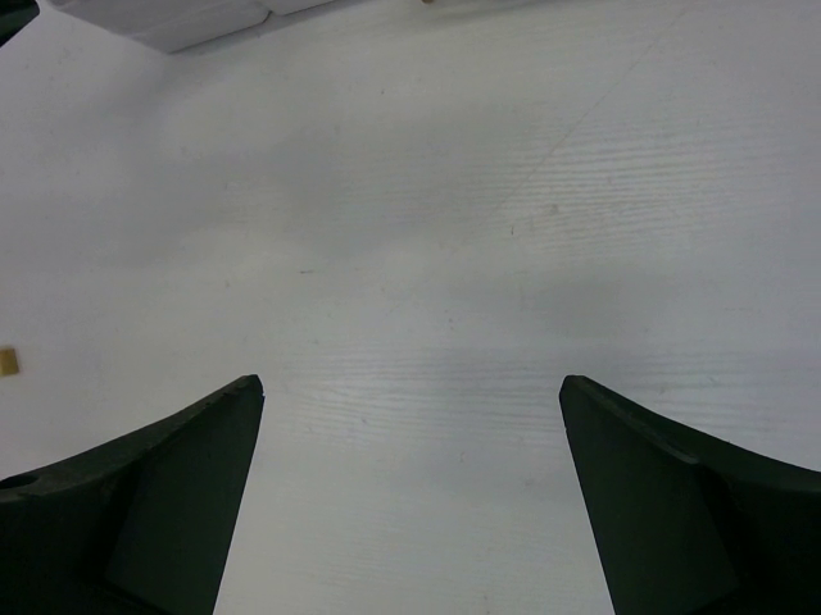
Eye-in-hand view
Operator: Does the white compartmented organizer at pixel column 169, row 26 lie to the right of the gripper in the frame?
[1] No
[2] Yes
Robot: 1
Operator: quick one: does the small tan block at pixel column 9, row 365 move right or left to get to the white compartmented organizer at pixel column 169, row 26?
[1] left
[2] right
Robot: 2
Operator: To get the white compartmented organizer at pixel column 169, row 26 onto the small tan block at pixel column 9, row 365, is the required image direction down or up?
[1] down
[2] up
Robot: 1
